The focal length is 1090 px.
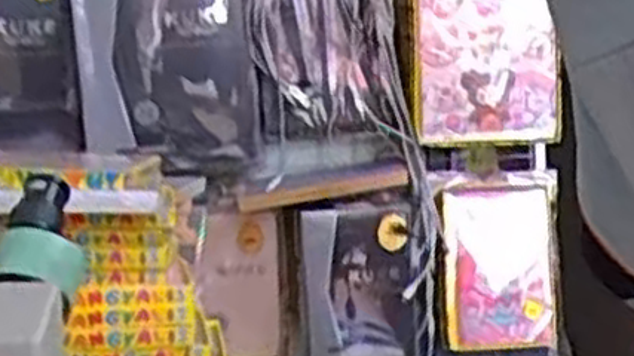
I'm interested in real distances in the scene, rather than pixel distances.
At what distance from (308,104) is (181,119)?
176 millimetres

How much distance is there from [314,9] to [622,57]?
3.759 feet

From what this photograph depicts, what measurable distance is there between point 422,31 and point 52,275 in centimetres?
74.4

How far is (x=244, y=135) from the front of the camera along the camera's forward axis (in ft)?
4.634

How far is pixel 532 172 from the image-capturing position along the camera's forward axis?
1494 mm

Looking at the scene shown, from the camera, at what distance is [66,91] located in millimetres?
1376

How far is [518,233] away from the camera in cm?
146.2

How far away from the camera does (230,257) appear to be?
4.824 ft

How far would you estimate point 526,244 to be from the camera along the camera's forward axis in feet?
4.792

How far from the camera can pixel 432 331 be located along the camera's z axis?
1.420 meters

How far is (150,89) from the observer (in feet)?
4.830

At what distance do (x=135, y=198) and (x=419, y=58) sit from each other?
0.518m

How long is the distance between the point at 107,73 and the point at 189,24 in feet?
0.390

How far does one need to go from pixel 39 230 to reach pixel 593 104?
541mm

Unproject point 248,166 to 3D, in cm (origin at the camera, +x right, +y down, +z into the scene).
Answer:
(-8.8, -1.4, 142.5)

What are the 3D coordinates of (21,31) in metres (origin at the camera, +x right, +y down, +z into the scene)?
(-0.370, -0.184, 1.396)

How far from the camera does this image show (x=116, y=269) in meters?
1.011

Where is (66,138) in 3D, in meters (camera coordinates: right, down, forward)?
(-0.313, -0.049, 1.384)
